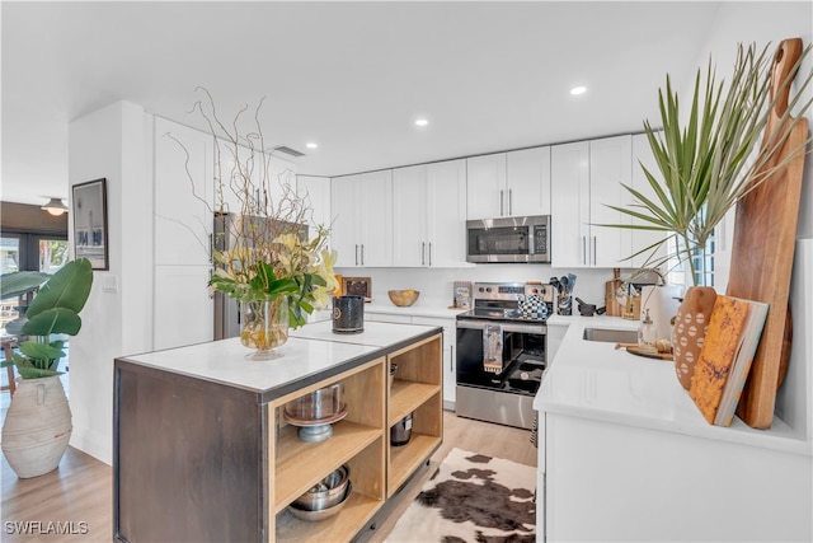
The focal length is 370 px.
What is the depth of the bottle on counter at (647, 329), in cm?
160.9
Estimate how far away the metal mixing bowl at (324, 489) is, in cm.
160.2
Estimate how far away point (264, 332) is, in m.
1.511
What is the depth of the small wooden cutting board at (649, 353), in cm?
152.4
